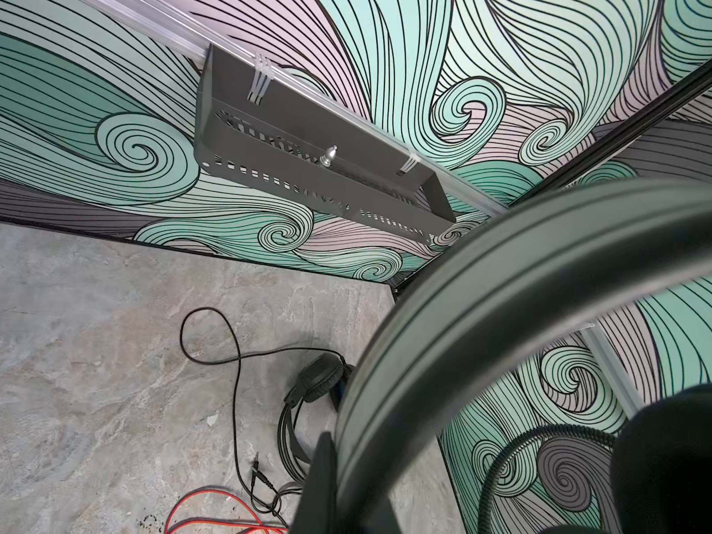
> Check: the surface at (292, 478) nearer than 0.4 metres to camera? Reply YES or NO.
NO
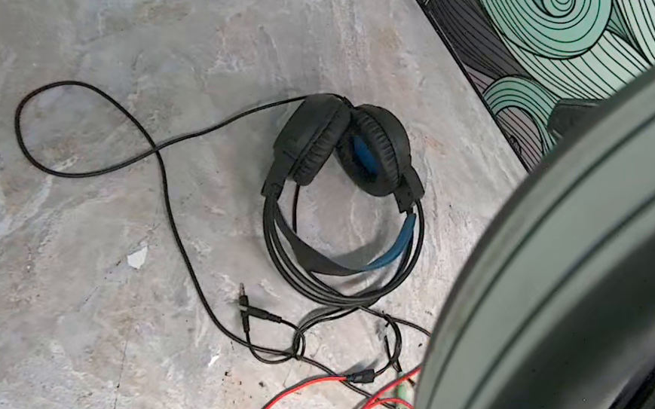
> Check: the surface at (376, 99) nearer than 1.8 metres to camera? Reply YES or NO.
YES
